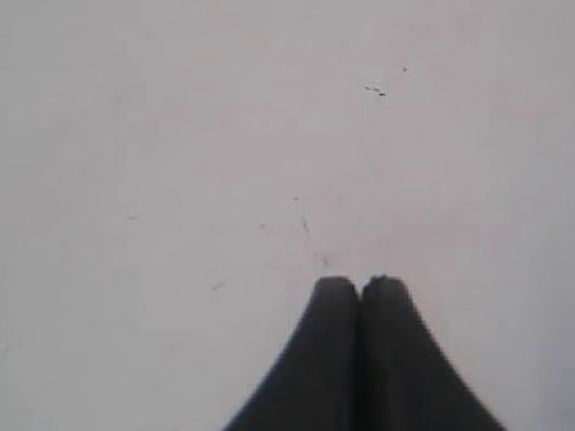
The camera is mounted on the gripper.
Q1. Find the depth of the surface at 74,428. Round it.
A1. 25cm

Q2. Of the surface at 463,17 and the surface at 294,347, which sits deeper in the scene?
A2. the surface at 463,17

Q3. Tell me the distance from the viewpoint to the surface at 340,290. Round it.
A3. 11cm

Q4. What is the Euclidean distance between the surface at 519,380 and the surface at 565,96? Round it.
A4. 12cm

Q5. Distance from camera to the surface at 99,35 minus distance to the surface at 565,96: what is it? Round it.
A5. 6cm

Q6. how far away is the surface at 519,380 from the camera in this shot
Round it.
A6. 23cm

Q7. Please give distance of the surface at 99,35 from the surface at 74,428. Round it.
A7. 18cm

